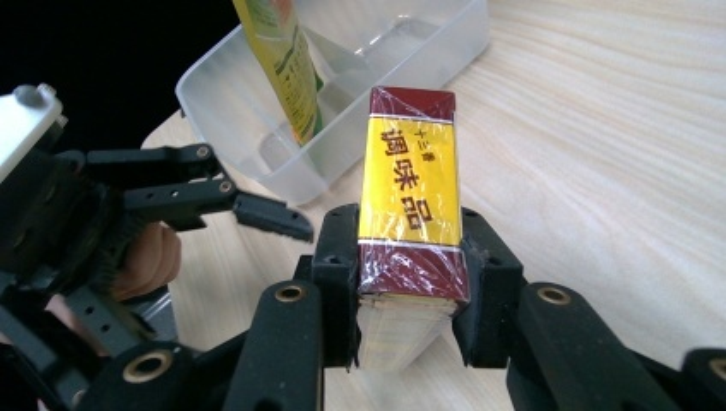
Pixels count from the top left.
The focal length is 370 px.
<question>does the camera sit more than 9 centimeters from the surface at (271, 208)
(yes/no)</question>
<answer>yes</answer>
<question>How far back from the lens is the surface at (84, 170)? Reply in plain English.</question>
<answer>The camera is 16.5 centimeters from the surface at (84, 170).</answer>
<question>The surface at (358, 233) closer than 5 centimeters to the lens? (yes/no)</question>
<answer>no</answer>
